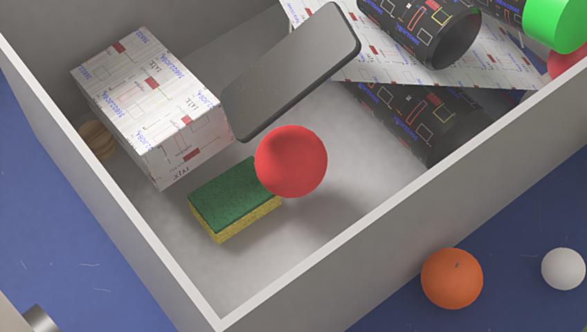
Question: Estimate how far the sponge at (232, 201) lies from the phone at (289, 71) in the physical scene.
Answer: 17.2 cm

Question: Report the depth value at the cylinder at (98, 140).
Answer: 86.5 cm

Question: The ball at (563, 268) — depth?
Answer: 77.3 cm

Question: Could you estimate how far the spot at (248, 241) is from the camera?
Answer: 83.2 cm

